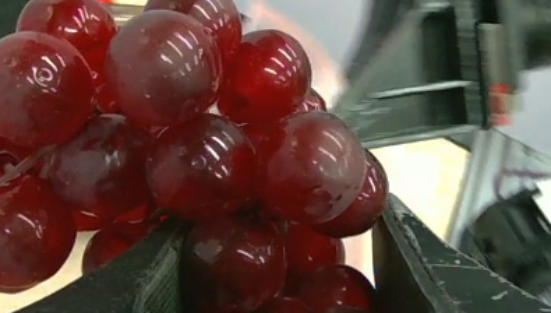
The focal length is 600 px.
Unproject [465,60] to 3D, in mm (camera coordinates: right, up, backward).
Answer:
(90, 45, -282)

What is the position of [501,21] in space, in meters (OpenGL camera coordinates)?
(0.108, 0.064, -0.281)

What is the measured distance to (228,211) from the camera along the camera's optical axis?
4.53 inches

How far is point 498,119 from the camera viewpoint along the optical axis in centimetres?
28.3

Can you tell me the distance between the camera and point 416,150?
810 millimetres

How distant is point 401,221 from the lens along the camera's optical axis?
122 millimetres

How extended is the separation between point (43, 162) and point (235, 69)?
0.139ft

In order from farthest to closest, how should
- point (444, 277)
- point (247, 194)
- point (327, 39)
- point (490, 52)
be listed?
point (327, 39) → point (490, 52) → point (247, 194) → point (444, 277)

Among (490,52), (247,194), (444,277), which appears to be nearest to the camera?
(444,277)

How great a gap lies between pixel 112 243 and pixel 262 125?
0.038m

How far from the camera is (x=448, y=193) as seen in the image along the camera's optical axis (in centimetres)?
76.9

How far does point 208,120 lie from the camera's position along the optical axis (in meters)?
0.114

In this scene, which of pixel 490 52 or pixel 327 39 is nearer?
pixel 490 52

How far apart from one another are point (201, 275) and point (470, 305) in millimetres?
51

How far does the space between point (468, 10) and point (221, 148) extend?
208mm

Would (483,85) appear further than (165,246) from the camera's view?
Yes

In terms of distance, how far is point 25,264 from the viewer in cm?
11.5

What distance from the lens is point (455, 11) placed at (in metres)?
0.279

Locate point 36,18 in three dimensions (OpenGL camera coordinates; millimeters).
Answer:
(-47, 27, -119)

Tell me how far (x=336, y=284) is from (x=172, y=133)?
43mm

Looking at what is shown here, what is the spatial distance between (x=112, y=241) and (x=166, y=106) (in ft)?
0.107

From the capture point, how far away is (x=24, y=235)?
11.3 centimetres

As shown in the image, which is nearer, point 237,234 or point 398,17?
point 237,234
